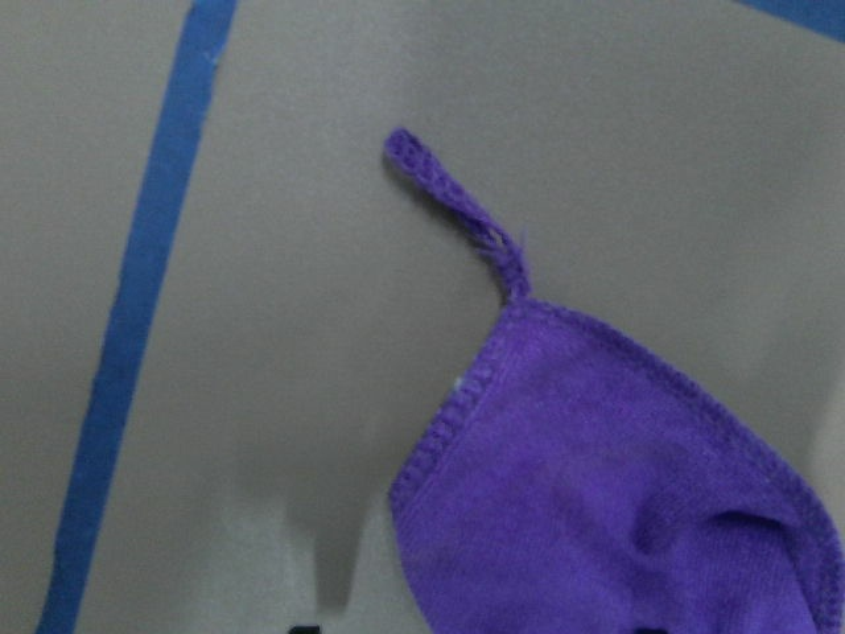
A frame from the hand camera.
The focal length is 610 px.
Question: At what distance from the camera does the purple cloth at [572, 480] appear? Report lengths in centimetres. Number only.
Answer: 14.9

